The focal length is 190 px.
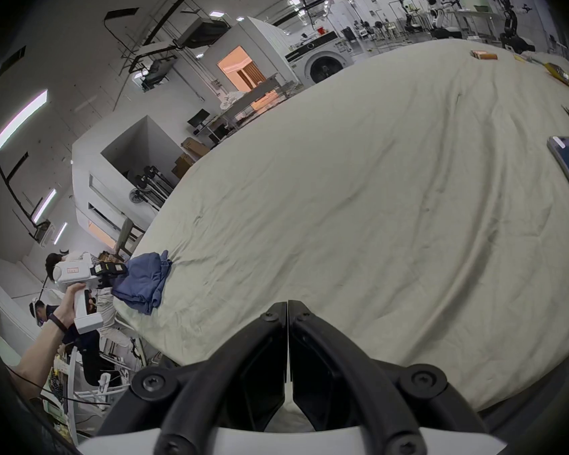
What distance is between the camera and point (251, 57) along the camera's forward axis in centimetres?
470.6

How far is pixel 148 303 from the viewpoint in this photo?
392 millimetres

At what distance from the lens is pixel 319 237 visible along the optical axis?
22.3cm

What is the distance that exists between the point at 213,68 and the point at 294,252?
787.6cm

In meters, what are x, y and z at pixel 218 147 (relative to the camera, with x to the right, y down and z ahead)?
(-0.429, -0.514, 1.118)

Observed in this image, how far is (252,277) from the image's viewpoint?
249 millimetres

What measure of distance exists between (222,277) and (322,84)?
90.2 cm

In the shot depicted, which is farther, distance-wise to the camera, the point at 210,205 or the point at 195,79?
the point at 195,79

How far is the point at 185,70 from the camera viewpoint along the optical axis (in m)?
4.485

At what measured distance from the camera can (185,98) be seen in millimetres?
5059

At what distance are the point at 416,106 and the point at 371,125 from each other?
0.100 m

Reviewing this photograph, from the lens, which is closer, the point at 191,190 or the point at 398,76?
the point at 398,76

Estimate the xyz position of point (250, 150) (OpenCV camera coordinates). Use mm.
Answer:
(-117, -262, 612)

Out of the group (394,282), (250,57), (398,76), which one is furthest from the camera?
(250,57)

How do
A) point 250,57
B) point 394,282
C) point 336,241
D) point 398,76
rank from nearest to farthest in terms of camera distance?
point 394,282 → point 336,241 → point 398,76 → point 250,57

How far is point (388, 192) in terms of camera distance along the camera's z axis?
0.195 m

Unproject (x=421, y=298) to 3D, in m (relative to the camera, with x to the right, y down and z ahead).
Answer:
(0.108, 0.058, 0.120)

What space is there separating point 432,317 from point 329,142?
33.1 cm

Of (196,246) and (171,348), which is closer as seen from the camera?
(171,348)

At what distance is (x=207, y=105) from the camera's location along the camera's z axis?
560.8 centimetres

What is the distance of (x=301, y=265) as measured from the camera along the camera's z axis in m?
0.214

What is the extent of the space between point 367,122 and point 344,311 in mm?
326

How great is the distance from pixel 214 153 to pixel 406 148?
1.106 meters
